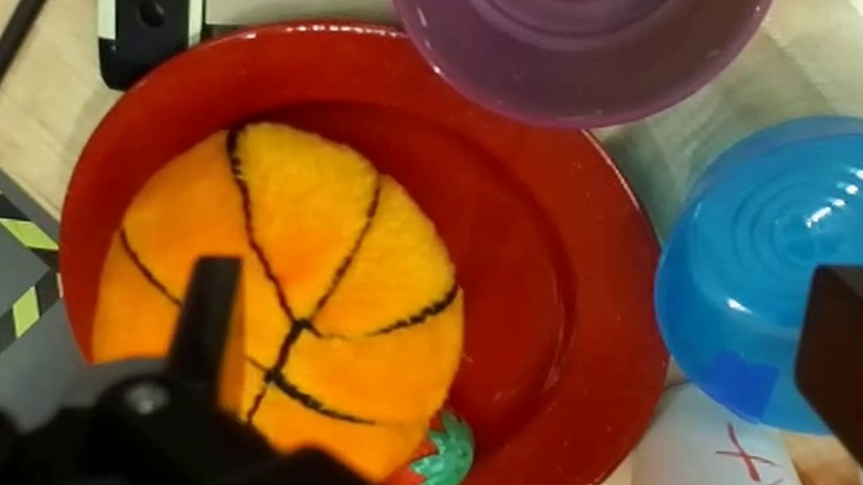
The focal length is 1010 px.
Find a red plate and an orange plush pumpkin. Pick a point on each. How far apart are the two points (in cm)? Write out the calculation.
Red plate: pixel (521, 189), depth ≈ 40.1 cm
Orange plush pumpkin: pixel (275, 196), depth ≈ 35.0 cm
Difference across the image ≈ 9.4 cm
Depth difference = 40.1 − 35.0 = 5.1 cm
Distance = √(difference across the image² + depth difference²) = √(9.4² + 5.1²) = 10.7 cm
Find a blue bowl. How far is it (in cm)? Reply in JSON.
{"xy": [827, 189], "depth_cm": 38.1}
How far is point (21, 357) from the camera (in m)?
1.940
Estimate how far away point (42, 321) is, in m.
1.890
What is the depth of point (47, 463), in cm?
10.9
